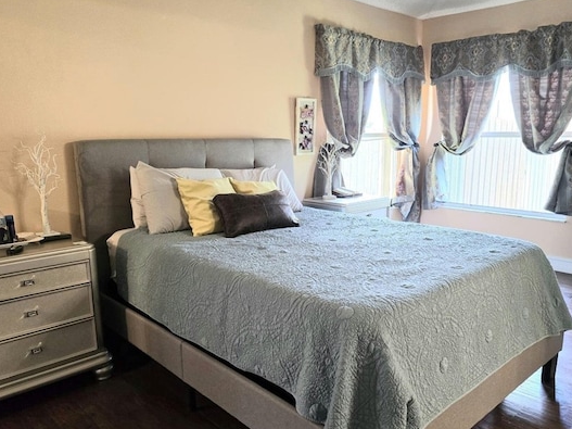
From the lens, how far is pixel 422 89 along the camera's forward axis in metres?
5.04

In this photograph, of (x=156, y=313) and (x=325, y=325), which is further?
(x=156, y=313)

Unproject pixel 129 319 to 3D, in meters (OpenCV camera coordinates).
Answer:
(-0.86, 0.58, 2.57)

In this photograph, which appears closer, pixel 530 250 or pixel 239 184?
pixel 530 250

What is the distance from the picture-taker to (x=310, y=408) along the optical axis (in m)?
1.49

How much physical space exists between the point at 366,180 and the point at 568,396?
9.66 feet

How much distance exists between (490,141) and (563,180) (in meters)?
0.84

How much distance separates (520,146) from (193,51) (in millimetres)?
3225

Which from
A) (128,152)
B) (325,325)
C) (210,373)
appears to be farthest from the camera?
(128,152)

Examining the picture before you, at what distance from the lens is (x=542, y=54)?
4049mm

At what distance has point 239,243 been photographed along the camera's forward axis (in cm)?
245

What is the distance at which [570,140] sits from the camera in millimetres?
4072

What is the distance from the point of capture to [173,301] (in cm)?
222

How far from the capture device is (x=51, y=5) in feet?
8.72

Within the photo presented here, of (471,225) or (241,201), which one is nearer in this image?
(241,201)

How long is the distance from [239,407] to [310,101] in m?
2.86

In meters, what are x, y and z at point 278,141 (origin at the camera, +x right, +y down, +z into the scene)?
(-0.06, -0.60, 3.78)

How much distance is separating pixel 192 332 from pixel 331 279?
72 cm

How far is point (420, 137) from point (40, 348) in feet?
14.0

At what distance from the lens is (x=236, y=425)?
211 centimetres

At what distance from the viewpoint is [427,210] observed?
17.1 feet

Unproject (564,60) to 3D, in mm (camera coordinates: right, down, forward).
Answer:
(2419, -1336, 3894)

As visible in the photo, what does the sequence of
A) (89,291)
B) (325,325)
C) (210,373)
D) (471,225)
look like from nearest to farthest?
(325,325), (210,373), (89,291), (471,225)
